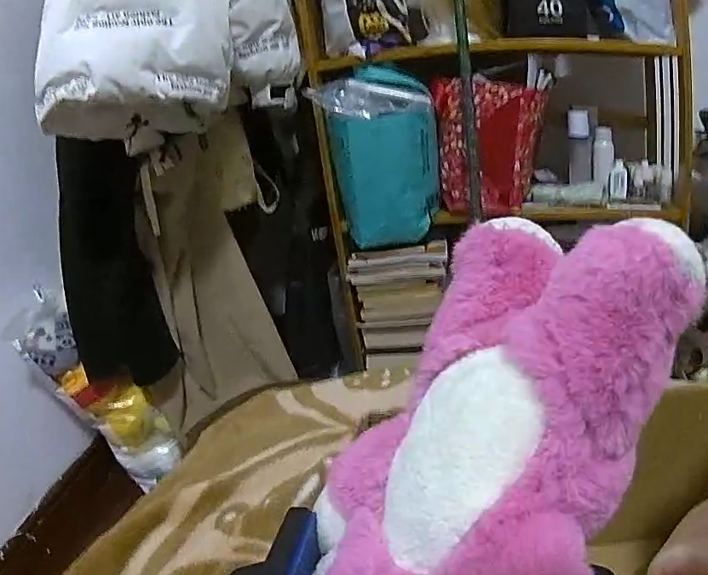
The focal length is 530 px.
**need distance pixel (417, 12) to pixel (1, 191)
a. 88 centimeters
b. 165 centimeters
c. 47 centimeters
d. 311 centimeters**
a.

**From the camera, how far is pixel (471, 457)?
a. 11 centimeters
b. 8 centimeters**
b.

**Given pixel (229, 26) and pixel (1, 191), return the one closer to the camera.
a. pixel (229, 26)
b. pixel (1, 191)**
a.

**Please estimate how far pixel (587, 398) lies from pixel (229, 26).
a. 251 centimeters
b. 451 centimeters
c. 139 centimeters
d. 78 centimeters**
d.

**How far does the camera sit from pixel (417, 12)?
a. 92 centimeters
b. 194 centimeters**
a.

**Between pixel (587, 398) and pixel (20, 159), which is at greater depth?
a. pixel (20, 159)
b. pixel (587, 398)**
a.

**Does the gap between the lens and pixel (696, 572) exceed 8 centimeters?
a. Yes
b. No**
a.

